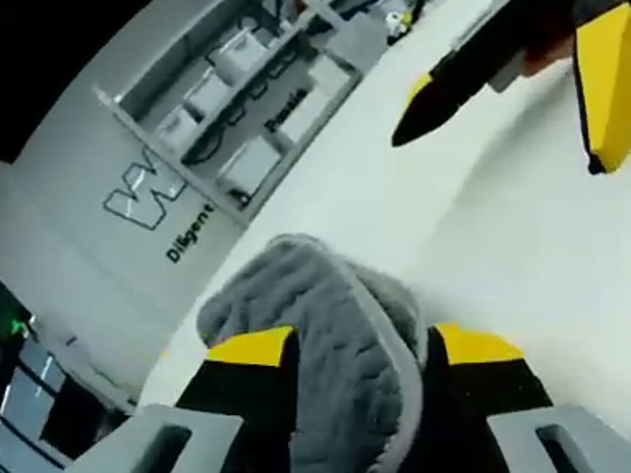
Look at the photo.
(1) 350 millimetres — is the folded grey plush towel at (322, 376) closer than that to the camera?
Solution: Yes
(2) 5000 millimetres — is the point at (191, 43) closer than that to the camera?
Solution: Yes
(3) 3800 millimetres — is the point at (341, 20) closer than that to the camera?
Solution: Yes
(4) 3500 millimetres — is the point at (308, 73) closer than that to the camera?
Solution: Yes
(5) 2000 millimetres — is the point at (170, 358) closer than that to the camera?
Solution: Yes
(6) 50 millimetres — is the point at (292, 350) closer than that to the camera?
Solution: No
